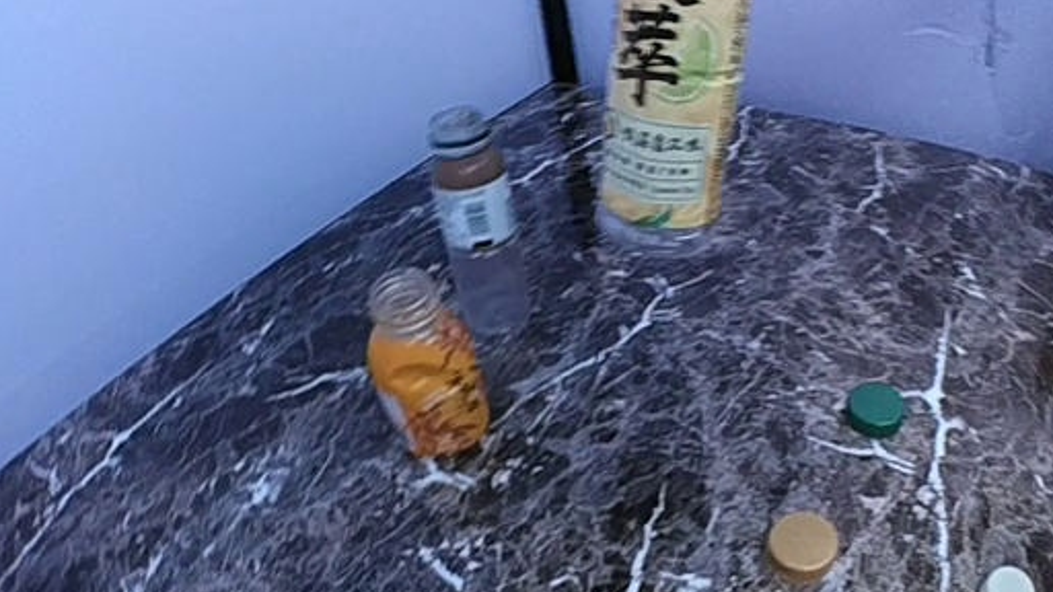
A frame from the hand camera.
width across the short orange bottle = 61 mm
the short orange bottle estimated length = 118 mm
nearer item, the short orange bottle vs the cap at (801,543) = The cap
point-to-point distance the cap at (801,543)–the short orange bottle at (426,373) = 228 mm
